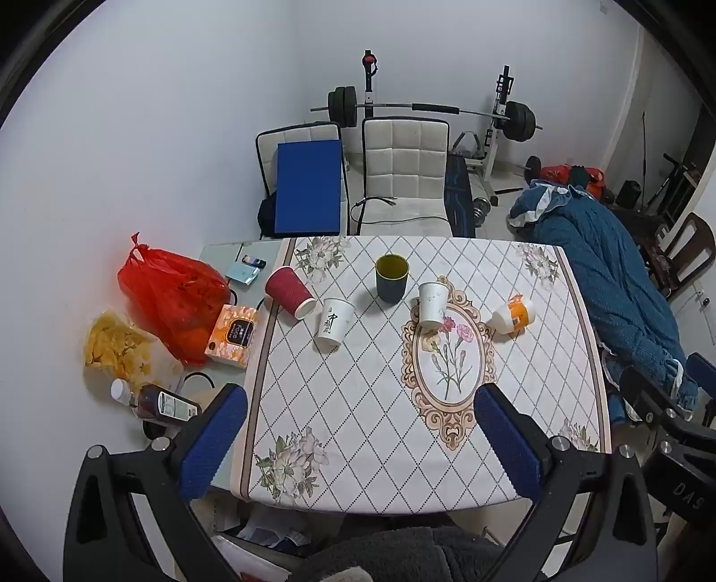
What distance separates point (551, 419) from point (548, 166), in cm? Round it.
around 267 cm
Does the camera see point (551, 419) from a shorter distance than point (369, 213)?
yes
Looking at this photo, would you say point (548, 166) is nearer to the camera than point (165, 273)?
no
Which object lies further away from the lens, point (419, 202) or point (288, 512)?
point (419, 202)
What's the camera's distance to point (505, 419), in cm? Round it.
around 8 cm
